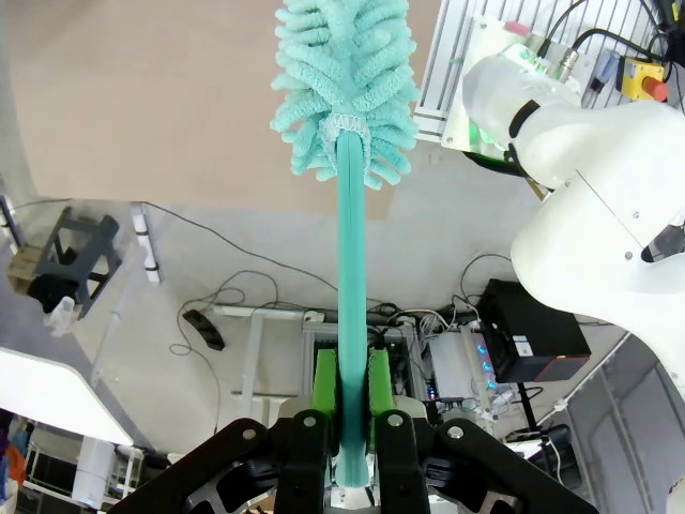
The distance between the lens and the spot at <410, 14> is 38.2 cm.
The distance between the lens and the spot at <537, 327> is 173.0 cm.
The distance between the lens and the spot at <459, 284> is 192.5 cm.
